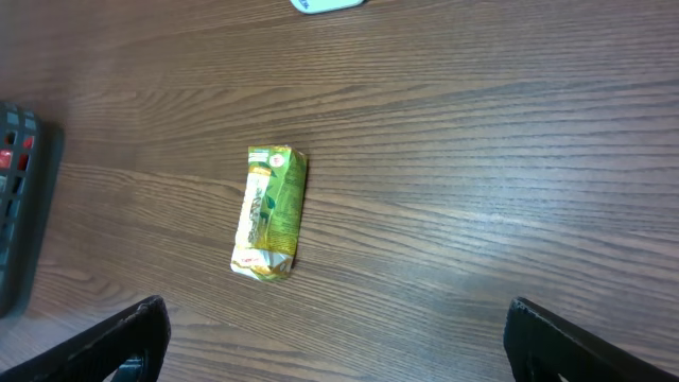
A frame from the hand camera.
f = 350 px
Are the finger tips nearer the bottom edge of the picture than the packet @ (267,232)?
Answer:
Yep
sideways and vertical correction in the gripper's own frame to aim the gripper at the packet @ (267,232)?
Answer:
Left 6.9 cm / down 11.0 cm
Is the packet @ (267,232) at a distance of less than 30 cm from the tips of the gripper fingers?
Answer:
Yep
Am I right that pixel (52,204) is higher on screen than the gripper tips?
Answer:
Yep
